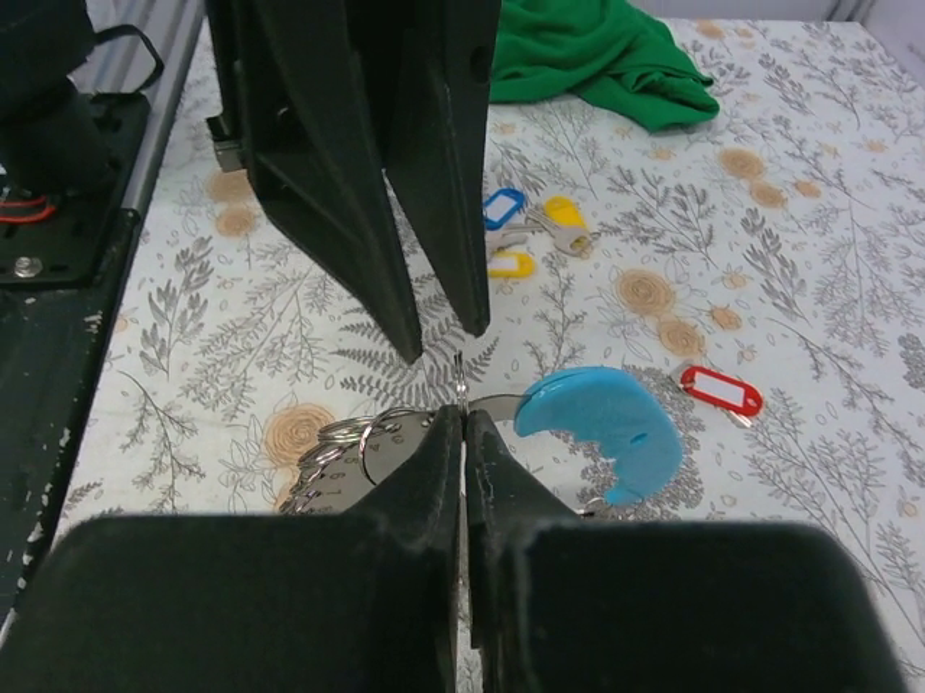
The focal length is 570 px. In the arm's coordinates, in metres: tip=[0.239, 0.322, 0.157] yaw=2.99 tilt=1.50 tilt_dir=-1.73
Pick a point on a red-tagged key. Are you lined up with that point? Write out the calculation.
Red-tagged key: at (733, 396)
Where the gripper would land if lowered vertically: (446, 573)
Gap right in the image ≈ 0.167 m
Gap up in the image ≈ 0.102 m
Image right, in the arm's axes = (cos(yaw), sin(yaw)) = (cos(2.99), sin(2.99)) = (-0.989, 0.151)
Image up, in the arm's axes = (-sin(yaw), cos(yaw)) = (-0.151, -0.989)
Move = gap right × image right + gap up × image up = 0.167 × (-0.989, 0.151) + 0.102 × (-0.151, -0.989) = (-0.181, -0.076) m
New position = tip + move = (0.239, 0.322) + (-0.181, -0.076) = (0.058, 0.246) m
Length of the move = √((-0.181)² + (-0.076)²) = 0.196 m
Lined up (within 0.02 m)? 0.196 ≥ 0.02, so no
